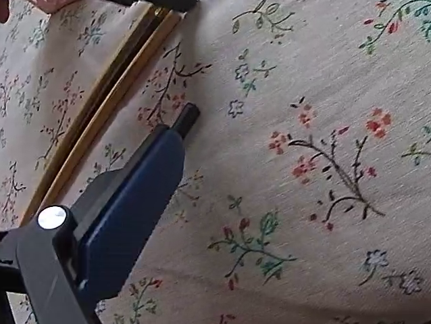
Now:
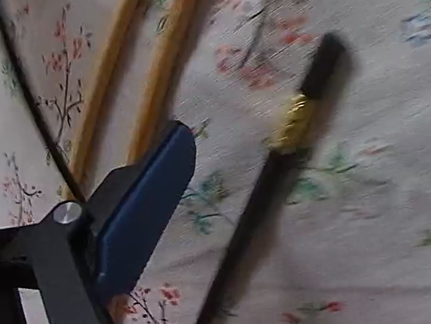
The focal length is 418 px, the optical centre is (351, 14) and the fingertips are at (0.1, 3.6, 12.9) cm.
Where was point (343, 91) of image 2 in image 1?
[193, 138]
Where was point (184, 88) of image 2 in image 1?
[117, 127]
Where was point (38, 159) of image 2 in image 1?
[30, 166]
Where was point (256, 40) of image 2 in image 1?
[158, 105]
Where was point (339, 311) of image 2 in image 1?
[159, 288]
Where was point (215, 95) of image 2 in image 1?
[132, 133]
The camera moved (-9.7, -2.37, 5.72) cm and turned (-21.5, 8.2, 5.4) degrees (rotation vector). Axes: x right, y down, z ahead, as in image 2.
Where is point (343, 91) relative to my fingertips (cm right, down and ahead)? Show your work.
Same point in image 1: (193, 138)
Lens distortion: too large to triangulate
Depth ~ 12.3 cm
Right of the camera = (x - centre x) * depth / focal length = (343 - 351) * 12.3 / 418 = -0.2 cm
Down from the camera = (y - centre y) * depth / focal length = (91 - 14) * 12.3 / 418 = 2.3 cm
Offset = (right, down, depth) - fingertips = (-0.2, 2.3, 12.3) - (0.1, 3.6, 12.9) = (-0.3, -1.3, -0.6) cm
Would the fingertips close on that exact spot? maybe
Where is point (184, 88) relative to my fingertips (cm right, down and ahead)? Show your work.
Same point in image 1: (117, 127)
Lens distortion: too large to triangulate
Depth ~ 13.8 cm
Right of the camera ~ -5.9 cm
Down from the camera ~ 2.6 cm
Offset = (right, down, depth) - fingertips = (-5.9, 2.6, 13.8) - (0.1, 3.6, 12.9) = (-6.0, -1.0, 0.9) cm
Would the fingertips close on that exact spot? no
